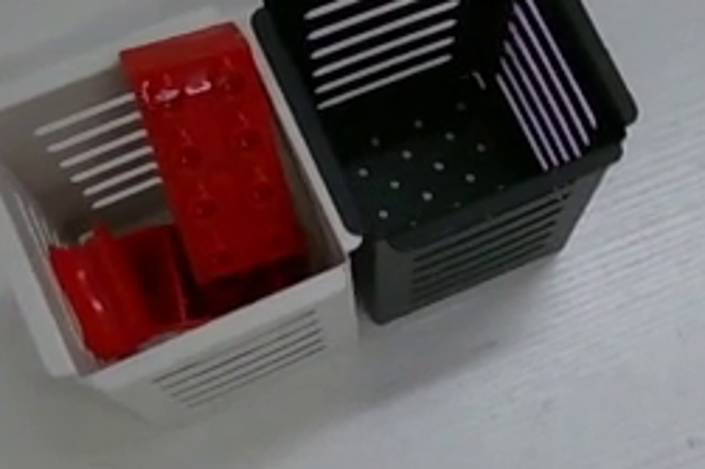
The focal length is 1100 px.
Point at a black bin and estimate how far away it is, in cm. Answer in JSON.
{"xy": [453, 82], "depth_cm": 40.4}
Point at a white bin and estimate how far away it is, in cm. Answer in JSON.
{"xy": [60, 158], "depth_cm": 32.0}
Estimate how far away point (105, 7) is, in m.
0.402
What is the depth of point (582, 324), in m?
0.398
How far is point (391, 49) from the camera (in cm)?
36.1
